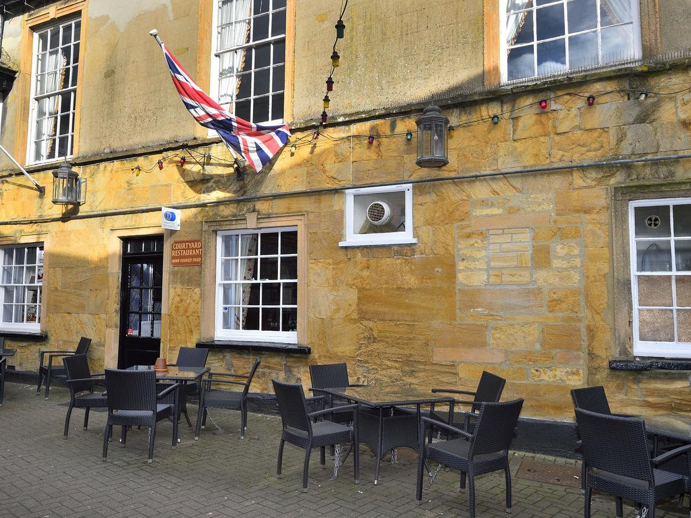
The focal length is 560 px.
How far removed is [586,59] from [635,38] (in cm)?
52

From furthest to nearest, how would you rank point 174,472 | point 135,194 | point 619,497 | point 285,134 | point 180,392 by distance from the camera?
1. point 135,194
2. point 285,134
3. point 180,392
4. point 174,472
5. point 619,497

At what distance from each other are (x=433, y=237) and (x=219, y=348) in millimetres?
3602

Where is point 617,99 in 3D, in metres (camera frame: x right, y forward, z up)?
(2.86, 5.86, 1.68)

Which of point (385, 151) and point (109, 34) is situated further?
point (109, 34)

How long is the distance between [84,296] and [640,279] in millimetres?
8643

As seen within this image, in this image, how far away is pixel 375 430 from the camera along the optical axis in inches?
202

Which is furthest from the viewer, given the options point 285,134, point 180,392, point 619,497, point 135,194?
point 135,194

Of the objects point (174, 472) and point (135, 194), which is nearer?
point (174, 472)

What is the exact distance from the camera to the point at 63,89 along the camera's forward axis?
11014 mm

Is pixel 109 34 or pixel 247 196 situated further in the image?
pixel 109 34

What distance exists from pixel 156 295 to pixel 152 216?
1316 mm

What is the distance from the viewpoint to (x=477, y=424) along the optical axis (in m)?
4.08

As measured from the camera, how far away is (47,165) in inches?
421

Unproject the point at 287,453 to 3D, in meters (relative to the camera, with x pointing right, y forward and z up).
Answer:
(-0.61, 5.97, -2.05)

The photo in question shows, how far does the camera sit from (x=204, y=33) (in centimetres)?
898

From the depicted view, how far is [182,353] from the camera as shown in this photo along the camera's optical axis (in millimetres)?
7690

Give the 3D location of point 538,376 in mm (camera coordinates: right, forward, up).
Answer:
(2091, 6082, -1271)

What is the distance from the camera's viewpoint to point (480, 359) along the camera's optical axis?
640 cm

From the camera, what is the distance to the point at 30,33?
37.7 feet

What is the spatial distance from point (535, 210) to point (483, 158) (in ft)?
2.87

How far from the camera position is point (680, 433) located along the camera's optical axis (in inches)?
155

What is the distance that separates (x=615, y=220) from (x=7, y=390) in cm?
980
